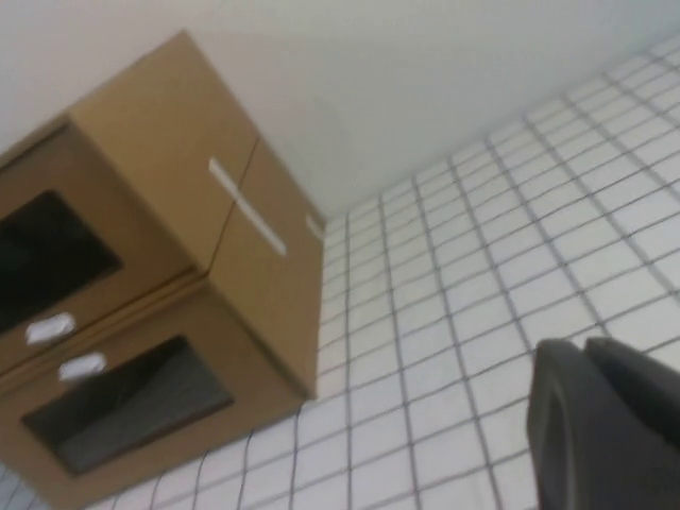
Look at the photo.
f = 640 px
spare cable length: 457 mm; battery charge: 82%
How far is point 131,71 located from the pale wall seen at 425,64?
34.0 cm.
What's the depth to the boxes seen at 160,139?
50.2 cm.
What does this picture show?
A tilted view of stacked box-like objects with dark panels beside a surface marked with a grid, with a plain wall behind and part of a gripper at the lower right.
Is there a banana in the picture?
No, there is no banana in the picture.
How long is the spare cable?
The spare cable is 457 mm long.
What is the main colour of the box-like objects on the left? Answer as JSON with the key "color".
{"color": "brown"}
